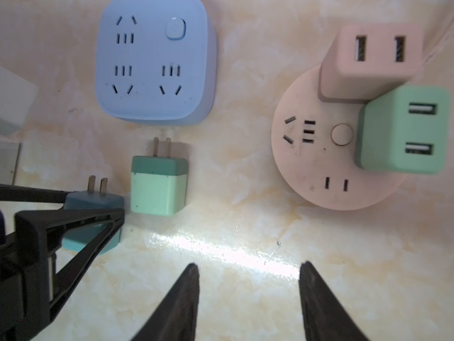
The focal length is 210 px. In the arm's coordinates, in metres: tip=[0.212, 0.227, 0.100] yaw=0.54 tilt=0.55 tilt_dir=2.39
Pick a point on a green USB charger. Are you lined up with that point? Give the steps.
Green USB charger: at (404, 129)
Going straight down, the gripper lands at: (261, 225)
Gap right in the image ≈ 0.077 m
Gap up in the image ≈ 0.064 m
Image right, in the arm's axes = (cos(yaw), sin(yaw)) = (cos(0.54), sin(0.54)) = (0.858, 0.514)
Image up, in the arm's axes = (-sin(yaw), cos(yaw)) = (-0.514, 0.858)
Move = gap right * image right + gap up * image up = 0.077 * (0.858, 0.514) + 0.064 * (-0.514, 0.858) = (0.033, 0.094) m
Goal = tip + move = (0.212, 0.227) + (0.033, 0.094) = (0.245, 0.321) m
Distance to move = sqrt(0.033^2 + 0.094^2) = 0.100 m
Lined up (within 0.02 m)? 0.100 >= 0.02, so no
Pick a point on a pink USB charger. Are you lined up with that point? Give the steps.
Pink USB charger: at (368, 59)
Going straight down, the gripper lands at: (261, 225)
Gap right in the image ≈ 0.061 m
Gap up in the image ≈ 0.096 m
Image right, in the arm's axes = (cos(yaw), sin(yaw)) = (cos(0.54), sin(0.54)) = (0.858, 0.514)
Image up, in the arm's axes = (-sin(yaw), cos(yaw)) = (-0.514, 0.858)
Move = gap right * image right + gap up * image up = 0.061 * (0.858, 0.514) + 0.096 * (-0.514, 0.858) = (0.003, 0.114) m
Goal = tip + move = (0.212, 0.227) + (0.003, 0.114) = (0.215, 0.341) m
Distance to move = sqrt(0.003^2 + 0.114^2) = 0.114 m
Lined up (within 0.02 m)? 0.114 >= 0.02, so no
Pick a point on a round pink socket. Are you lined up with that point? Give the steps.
Round pink socket: at (314, 164)
Going straight down, the gripper lands at: (261, 225)
Gap right in the image ≈ 0.041 m
Gap up in the image ≈ 0.049 m
Image right, in the arm's axes = (cos(yaw), sin(yaw)) = (cos(0.54), sin(0.54)) = (0.858, 0.514)
Image up, in the arm's axes = (-sin(yaw), cos(yaw)) = (-0.514, 0.858)
Move = gap right * image right + gap up * image up = 0.041 * (0.858, 0.514) + 0.049 * (-0.514, 0.858) = (0.010, 0.063) m
Goal = tip + move = (0.212, 0.227) + (0.010, 0.063) = (0.222, 0.290) m
Distance to move = sqrt(0.010^2 + 0.063^2) = 0.064 m
Lined up (within 0.02 m)? 0.064 >= 0.02, so no
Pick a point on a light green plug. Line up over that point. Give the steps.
Light green plug: at (159, 186)
Going straight down, the gripper lands at: (261, 225)
Gap right in the image ≈ -0.080 m
Gap up in the image ≈ 0.033 m
Image right, in the arm's axes = (cos(yaw), sin(yaw)) = (cos(0.54), sin(0.54)) = (0.858, 0.514)
Image up, in the arm's axes = (-sin(yaw), cos(yaw)) = (-0.514, 0.858)
Move = gap right * image right + gap up * image up = -0.080 * (0.858, 0.514) + 0.033 * (-0.514, 0.858) = (-0.086, -0.013) m
Goal = tip + move = (0.212, 0.227) + (-0.086, -0.013) = (0.126, 0.214) m
Distance to move = sqrt((-0.086)^2 + (-0.013)^2) = 0.087 m
Lined up already (within 0.02 m)? 0.087 >= 0.02, so no
